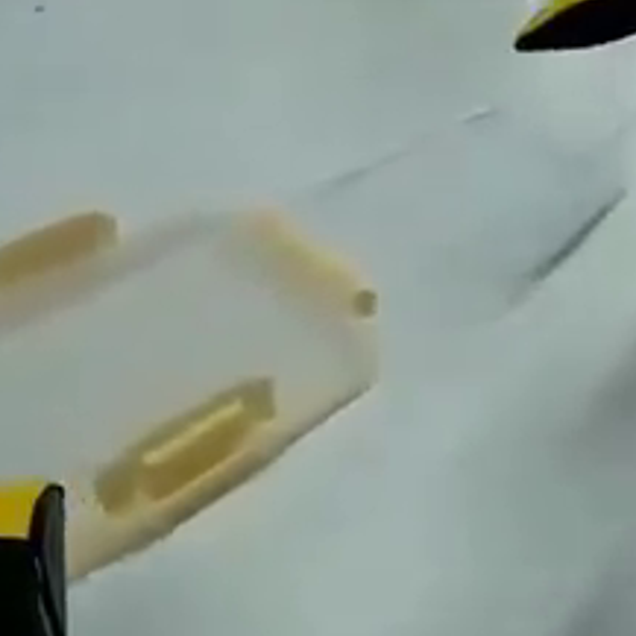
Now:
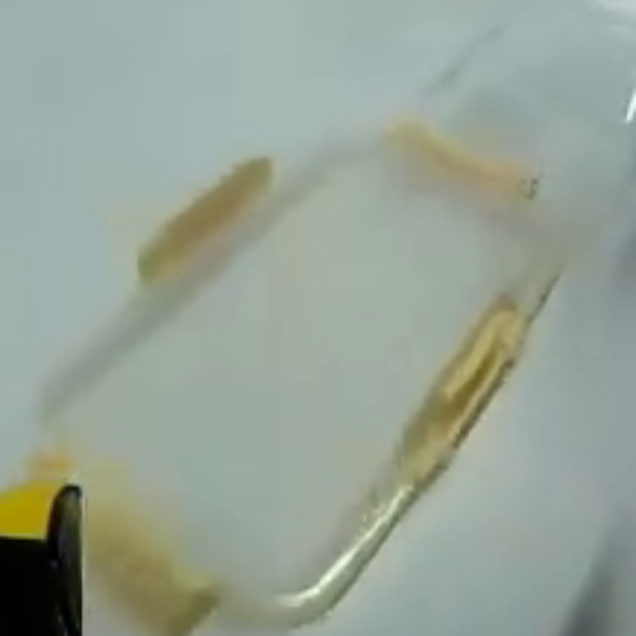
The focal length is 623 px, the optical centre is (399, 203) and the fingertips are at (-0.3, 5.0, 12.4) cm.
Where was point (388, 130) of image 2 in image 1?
[247, 215]
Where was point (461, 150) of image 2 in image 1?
[308, 249]
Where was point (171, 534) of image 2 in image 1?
out of view
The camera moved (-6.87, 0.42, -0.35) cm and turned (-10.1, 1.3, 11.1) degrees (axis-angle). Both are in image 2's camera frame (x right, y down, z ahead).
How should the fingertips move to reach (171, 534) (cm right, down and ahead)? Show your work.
Match in image 1: out of view, so can't triangulate
Depth by eye ≈ 14.8 cm
Right of the camera ≈ -6.4 cm
Down from the camera ≈ 9.3 cm
From the fingertips = (right, down, depth) − fingertips = (-6.4, 9.3, 14.8) − (-0.3, 5.0, 12.4) = (-6.1, 4.3, 2.4) cm
Would closing now pinch that exact spot? no
